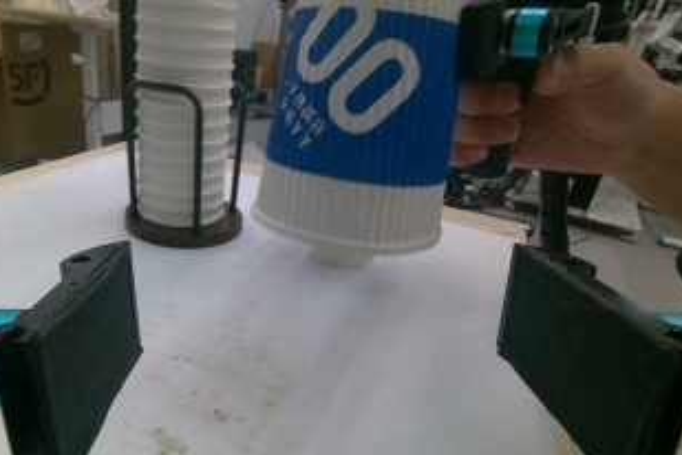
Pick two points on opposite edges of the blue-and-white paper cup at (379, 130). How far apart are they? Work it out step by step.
True size ~ 6.0 cm
Edge pixels: (274, 117), (449, 139)
Size in the image = sqrt((449 - 274)**2 + (139 - 117)**2) = 176 px
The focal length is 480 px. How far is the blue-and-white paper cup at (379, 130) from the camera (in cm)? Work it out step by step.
Depth = focal length * true size / size in the image = 480 * 6.0 / 176 = 16.4 cm
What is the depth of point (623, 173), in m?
0.270
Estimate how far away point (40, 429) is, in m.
0.064
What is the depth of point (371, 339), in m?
0.317
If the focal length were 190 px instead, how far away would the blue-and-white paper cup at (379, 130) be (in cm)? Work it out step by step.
Depth = focal length * true size / size in the image = 190 * 6.0 / 176 = 6.5 cm
